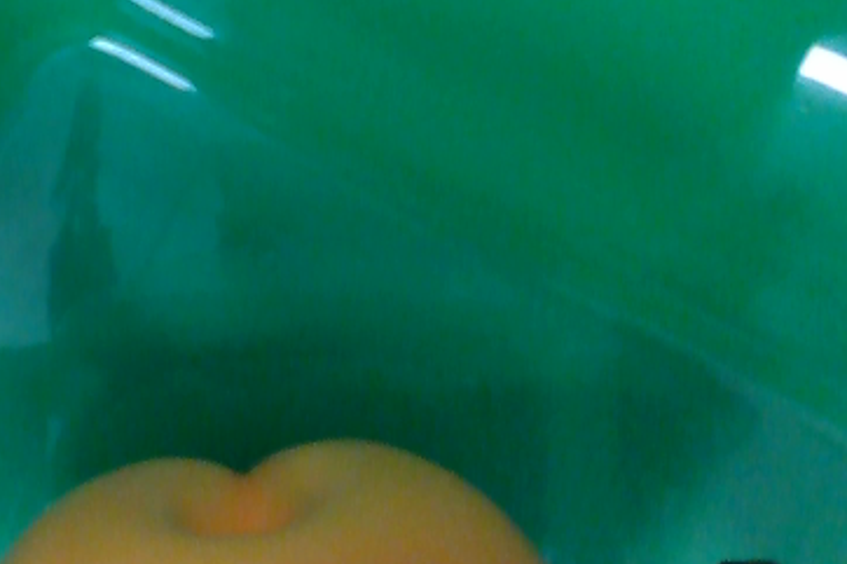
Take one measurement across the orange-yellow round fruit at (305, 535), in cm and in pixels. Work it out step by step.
Real size ≈ 4.8 cm
Opposite edges: (24, 535), (520, 535)
Size in pixels = 520 - 24 = 496 px
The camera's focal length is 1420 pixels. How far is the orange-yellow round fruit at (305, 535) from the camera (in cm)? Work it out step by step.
Distance = focal length × real size / size in pixels = 1420 × 4.8 / 496 = 13.7 cm
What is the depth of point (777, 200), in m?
0.168
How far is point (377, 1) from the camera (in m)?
0.171
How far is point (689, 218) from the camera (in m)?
0.168
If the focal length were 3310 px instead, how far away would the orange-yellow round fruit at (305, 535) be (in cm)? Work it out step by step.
Distance = focal length × real size / size in pixels = 3310 × 4.8 / 496 = 32.0 cm
